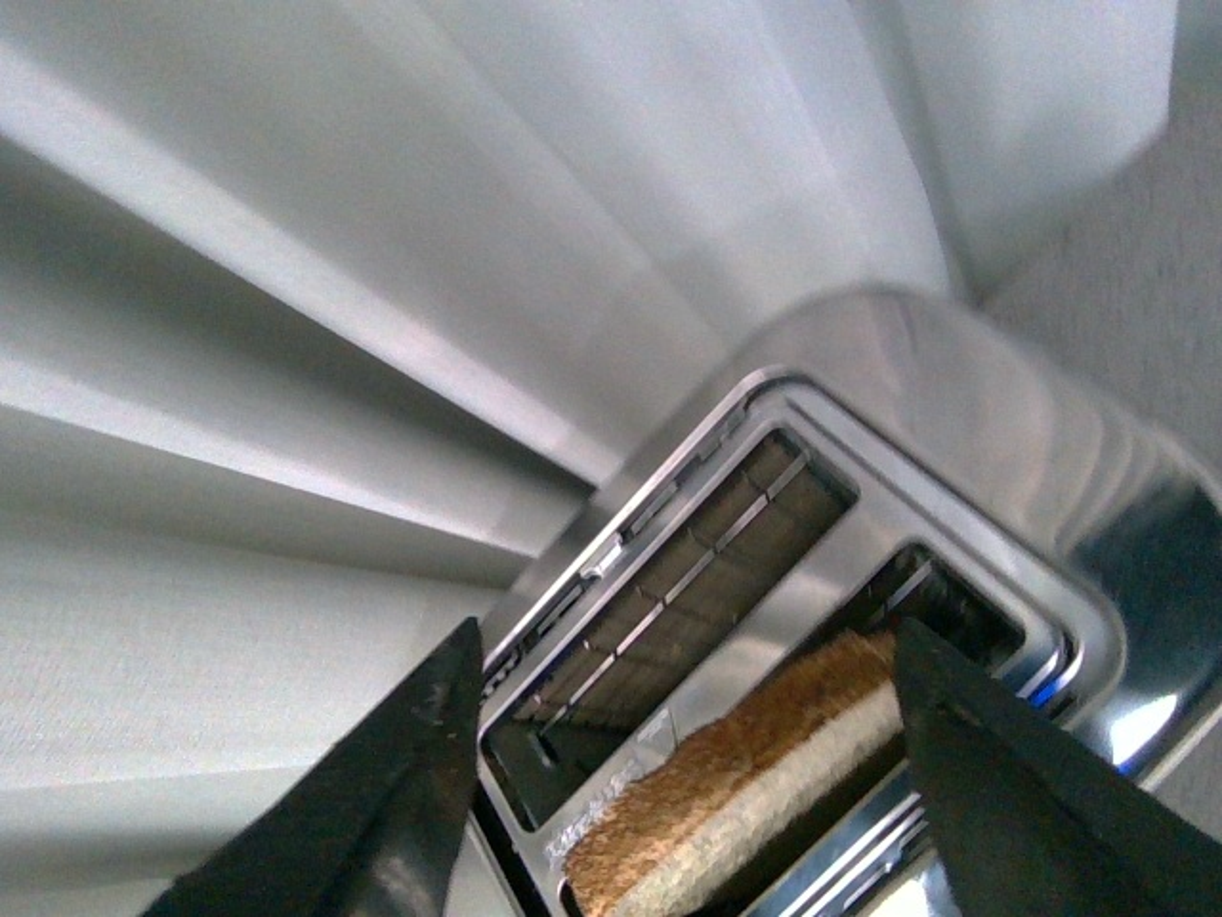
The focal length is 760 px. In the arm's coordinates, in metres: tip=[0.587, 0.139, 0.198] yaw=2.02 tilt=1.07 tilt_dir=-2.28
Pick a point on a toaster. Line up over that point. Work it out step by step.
Toaster: at (884, 463)
Going straight down, the gripper lands at: (906, 713)
Error right in the image ≈ 0.004 m
Error up in the image ≈ 0.065 m
Image right, in the arm's axes = (cos(yaw), sin(yaw)) = (cos(2.02), sin(2.02)) = (-0.434, 0.901)
Image up, in the arm's axes = (-sin(yaw), cos(yaw)) = (-0.901, -0.434)
Move = error right × image right + error up × image up = 0.004 × (-0.434, 0.901) + 0.065 × (-0.901, -0.434) = (-0.060, -0.025) m
Target = tip + move = (0.587, 0.139) + (-0.060, -0.025) = (0.527, 0.114) m
Distance to move = √((-0.060)² + (-0.025)²) = 0.065 m
Lined up before moving (within 0.02 m)? 0.065 ≥ 0.02, so no
